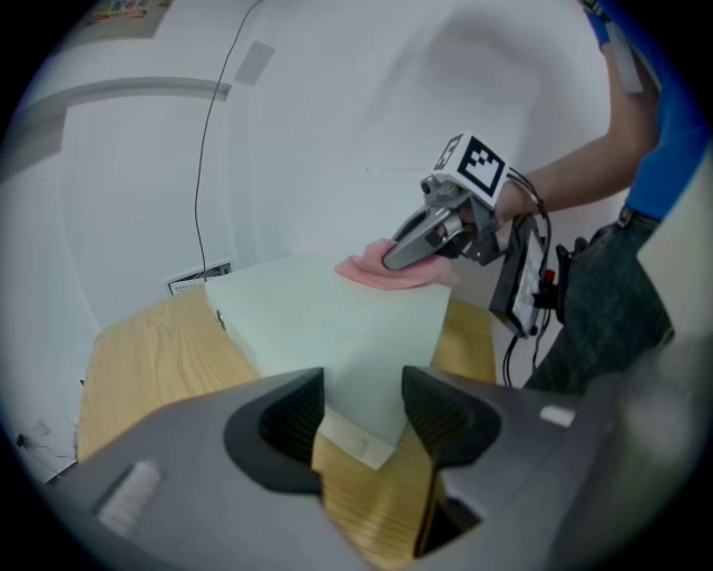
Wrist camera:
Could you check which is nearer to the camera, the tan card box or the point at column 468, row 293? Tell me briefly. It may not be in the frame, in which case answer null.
null
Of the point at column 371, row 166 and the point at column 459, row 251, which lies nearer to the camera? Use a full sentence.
Of the point at column 371, row 166 and the point at column 459, row 251, the lower depth value goes to the point at column 459, row 251.
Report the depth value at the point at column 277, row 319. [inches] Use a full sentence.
The estimated depth of the point at column 277, row 319 from the camera is 6.3 in.
